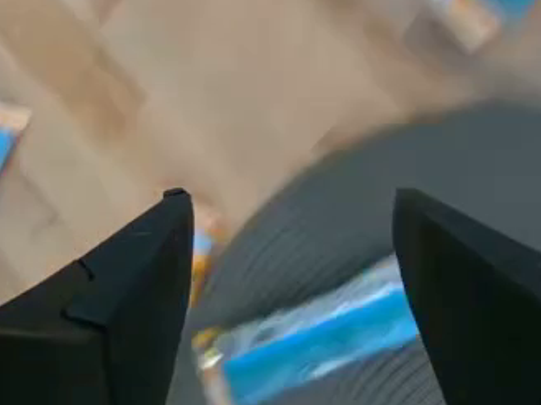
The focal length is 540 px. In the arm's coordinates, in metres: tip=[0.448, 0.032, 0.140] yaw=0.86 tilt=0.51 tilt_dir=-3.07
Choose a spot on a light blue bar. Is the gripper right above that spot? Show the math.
Light blue bar: pixel (305, 326)
Where the gripper would land: (396, 168)
Gap right in the image ≈ -0.039 m
Gap up in the image ≈ -0.074 m
Image right, in the arm's axes = (cos(yaw), sin(yaw)) = (cos(0.86), sin(0.86)) = (0.652, 0.758)
Image up, in the arm's axes = (-sin(yaw), cos(yaw)) = (-0.758, 0.652)
Move = gap right × image right + gap up × image up = -0.039 × (0.652, 0.758) + (-0.074) × (-0.758, 0.652) = (0.031, -0.078) m
Goal = tip + move = (0.448, 0.032) + (0.031, -0.078) = (0.479, -0.046) m
Distance to move = √(0.031² + (-0.078)²) = 0.084 m
Lined up (within 0.02 m)? 0.084 ≥ 0.02, so no
